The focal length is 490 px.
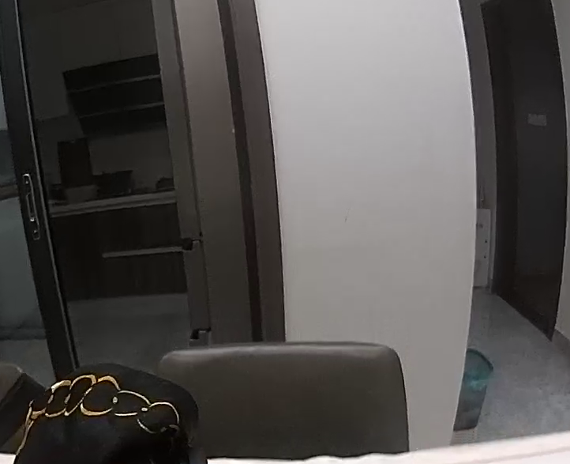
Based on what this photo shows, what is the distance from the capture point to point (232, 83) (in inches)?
54.71

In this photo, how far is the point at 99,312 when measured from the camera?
316.8 centimetres

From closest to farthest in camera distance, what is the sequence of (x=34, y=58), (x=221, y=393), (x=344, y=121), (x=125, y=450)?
(x=125, y=450) < (x=221, y=393) < (x=344, y=121) < (x=34, y=58)

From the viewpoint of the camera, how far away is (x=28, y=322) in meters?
1.50

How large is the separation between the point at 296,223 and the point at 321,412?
2.510 feet

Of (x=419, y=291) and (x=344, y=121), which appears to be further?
(x=419, y=291)

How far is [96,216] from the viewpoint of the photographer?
129.63 inches

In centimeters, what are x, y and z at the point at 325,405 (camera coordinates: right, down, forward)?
(6.3, 23.6, 65.0)

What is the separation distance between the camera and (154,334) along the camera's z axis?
2.77 meters

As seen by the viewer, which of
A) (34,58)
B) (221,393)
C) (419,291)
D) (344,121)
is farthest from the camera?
(34,58)

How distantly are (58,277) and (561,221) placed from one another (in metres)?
2.71

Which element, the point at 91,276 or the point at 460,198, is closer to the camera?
the point at 460,198

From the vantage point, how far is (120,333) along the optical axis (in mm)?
2806

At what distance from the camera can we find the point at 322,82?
129.3cm

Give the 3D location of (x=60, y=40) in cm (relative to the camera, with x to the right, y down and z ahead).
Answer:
(-151.5, -148.0, 311.7)

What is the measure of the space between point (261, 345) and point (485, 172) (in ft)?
10.79

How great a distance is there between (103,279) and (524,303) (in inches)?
118.90

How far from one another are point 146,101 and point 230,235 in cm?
219.3

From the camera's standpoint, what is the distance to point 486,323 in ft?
9.58

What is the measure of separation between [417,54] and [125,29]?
99.59 inches

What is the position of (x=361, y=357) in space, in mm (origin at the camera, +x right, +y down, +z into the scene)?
(113, 171, 671)

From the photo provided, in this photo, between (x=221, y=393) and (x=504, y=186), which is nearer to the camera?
(x=221, y=393)

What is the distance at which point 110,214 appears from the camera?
330.1 centimetres
